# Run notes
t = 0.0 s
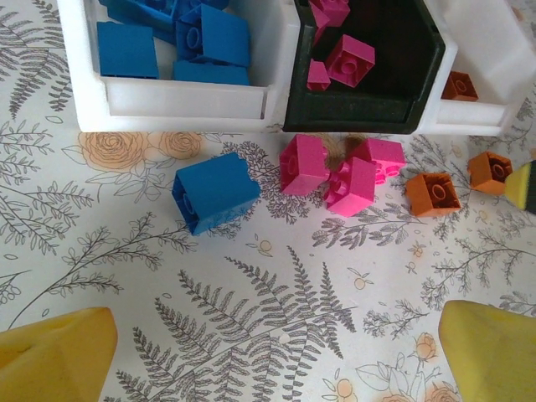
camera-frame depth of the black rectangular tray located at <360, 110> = 9.4 inches
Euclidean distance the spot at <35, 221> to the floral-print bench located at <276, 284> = 5.6 inches
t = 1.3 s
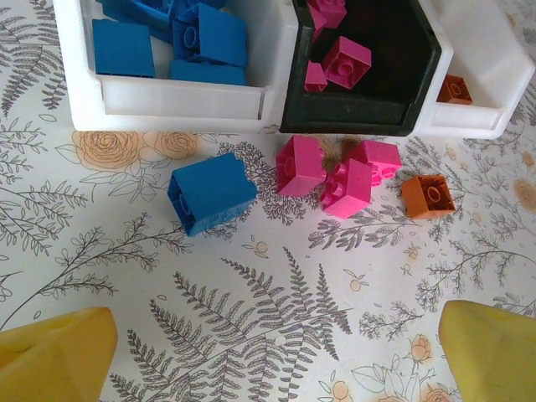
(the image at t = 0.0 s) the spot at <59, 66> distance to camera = 8.3 inches
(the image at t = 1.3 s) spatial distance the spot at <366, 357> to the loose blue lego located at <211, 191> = 5.8 inches
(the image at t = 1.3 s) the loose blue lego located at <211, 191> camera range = 7.1 inches
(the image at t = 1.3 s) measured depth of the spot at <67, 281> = 6.6 inches
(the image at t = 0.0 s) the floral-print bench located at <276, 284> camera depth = 8.2 inches
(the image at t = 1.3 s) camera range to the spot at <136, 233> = 7.4 inches
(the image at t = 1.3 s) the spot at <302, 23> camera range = 7.5 inches
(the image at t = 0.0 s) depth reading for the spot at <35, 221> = 6.8 inches
